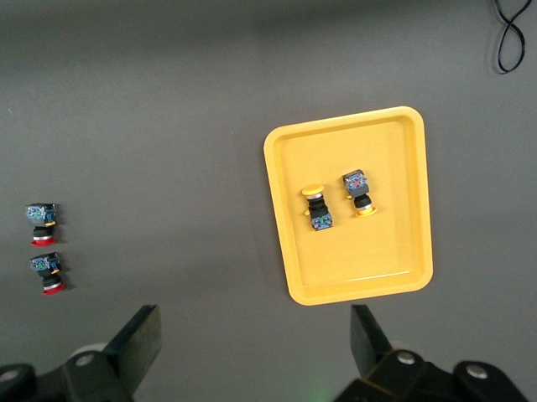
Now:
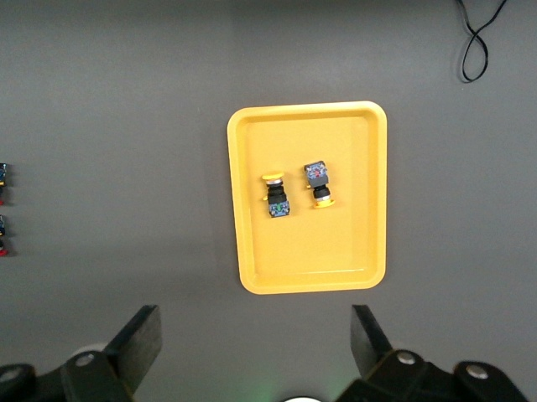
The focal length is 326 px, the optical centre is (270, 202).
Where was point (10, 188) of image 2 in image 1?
[60, 226]
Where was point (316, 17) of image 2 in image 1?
[342, 26]
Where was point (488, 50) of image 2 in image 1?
[525, 37]
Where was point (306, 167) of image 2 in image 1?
[345, 178]
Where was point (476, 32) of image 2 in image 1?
[510, 20]
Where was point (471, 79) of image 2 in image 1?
[507, 70]
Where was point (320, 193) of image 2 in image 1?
[361, 202]
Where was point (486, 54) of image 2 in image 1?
[522, 42]
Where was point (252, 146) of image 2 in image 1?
[288, 162]
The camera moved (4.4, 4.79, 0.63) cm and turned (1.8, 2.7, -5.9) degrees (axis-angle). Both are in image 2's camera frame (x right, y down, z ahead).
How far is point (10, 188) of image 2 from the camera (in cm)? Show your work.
In image 1: (60, 226)
Lens distortion: small
Without the rotation = (60, 226) rotated by (-1.8, -2.7, 5.9) degrees = (35, 214)
Parallax in y = 214 - 188 = 26 px
Pixels from centre = 214 - 202 = 12 px
Depth = (focal length * move down - pixels from centre * move ahead) / parallax = (326 * 4.79 - 12 * 0.63) / 26 = (1561.54 - 7.56) / 26 = 1553.98 / 26 = 59.8 cm
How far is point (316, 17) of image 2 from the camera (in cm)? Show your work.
In image 1: (342, 26)
Lens distortion: small
Without the rotation = (342, 26) rotated by (-1.8, -2.7, 5.9) degrees = (342, 48)
Parallax in y = 48 - 17 = 31 px
Pixels from centre = 48 - 202 = -154 px
Depth = (focal length * move down - pixels from centre * move ahead) / parallax = (326 * 4.79 - (-154) * 0.63) / 31 = (1561.54 - (-97.02)) / 31 = 1658.56 / 31 = 53.5 cm
